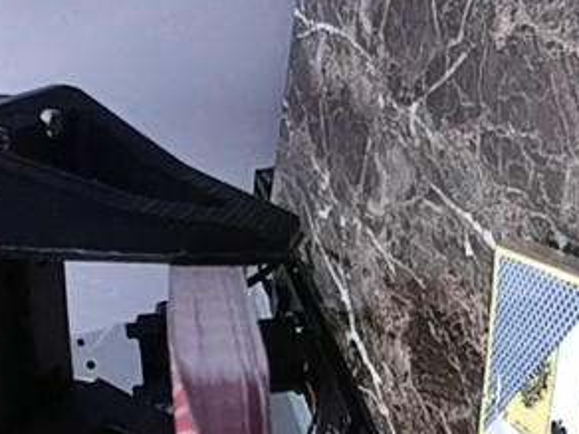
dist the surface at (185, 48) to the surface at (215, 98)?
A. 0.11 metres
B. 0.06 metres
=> B
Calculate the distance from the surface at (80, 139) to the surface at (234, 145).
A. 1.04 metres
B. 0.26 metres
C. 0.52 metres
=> C
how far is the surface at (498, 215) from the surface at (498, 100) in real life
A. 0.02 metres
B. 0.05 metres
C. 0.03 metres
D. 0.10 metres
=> B
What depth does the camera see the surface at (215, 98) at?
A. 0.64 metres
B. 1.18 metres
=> A
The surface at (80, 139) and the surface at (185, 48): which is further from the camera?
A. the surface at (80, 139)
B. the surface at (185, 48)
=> B
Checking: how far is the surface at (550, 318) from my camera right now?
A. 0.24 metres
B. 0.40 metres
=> A
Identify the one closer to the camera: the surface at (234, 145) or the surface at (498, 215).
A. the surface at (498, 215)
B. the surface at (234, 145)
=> A
